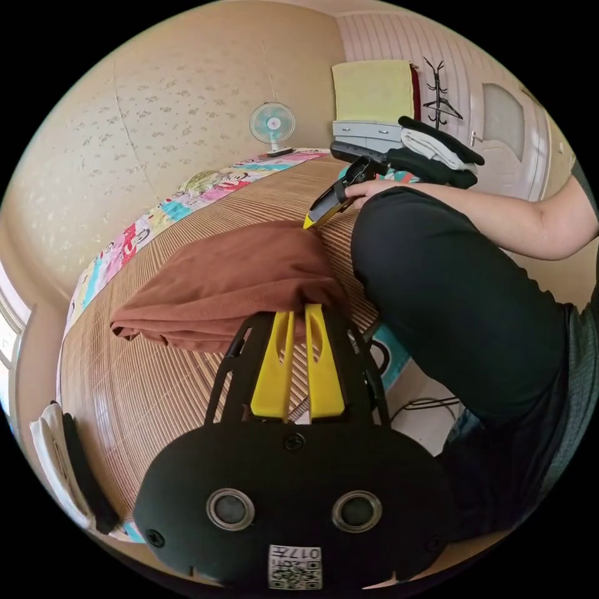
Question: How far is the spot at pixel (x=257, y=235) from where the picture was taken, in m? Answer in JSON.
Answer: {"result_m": 0.364}

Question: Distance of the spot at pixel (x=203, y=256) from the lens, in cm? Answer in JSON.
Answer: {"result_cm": 35.0}

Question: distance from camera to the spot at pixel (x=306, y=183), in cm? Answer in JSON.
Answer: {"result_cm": 69.3}

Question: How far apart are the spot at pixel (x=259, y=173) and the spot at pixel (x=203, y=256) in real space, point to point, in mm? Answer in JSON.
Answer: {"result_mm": 959}

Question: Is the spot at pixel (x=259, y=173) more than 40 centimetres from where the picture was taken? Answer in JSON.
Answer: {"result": true}

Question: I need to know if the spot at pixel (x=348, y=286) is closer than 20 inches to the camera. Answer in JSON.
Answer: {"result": true}

